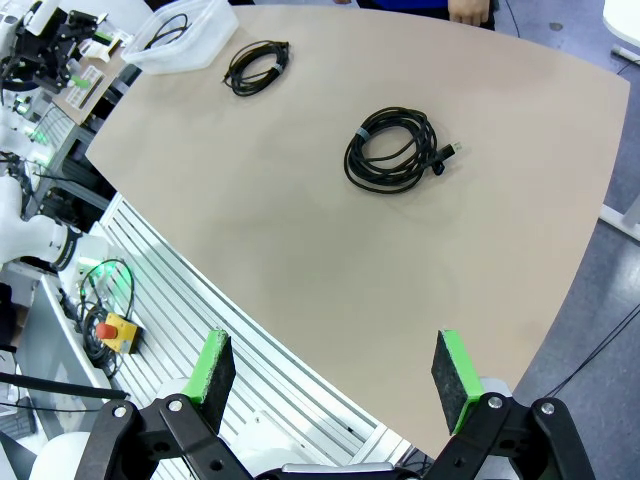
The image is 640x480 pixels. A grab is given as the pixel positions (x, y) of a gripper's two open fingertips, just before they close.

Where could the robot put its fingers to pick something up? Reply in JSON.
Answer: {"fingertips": [[392, 150], [444, 180]]}

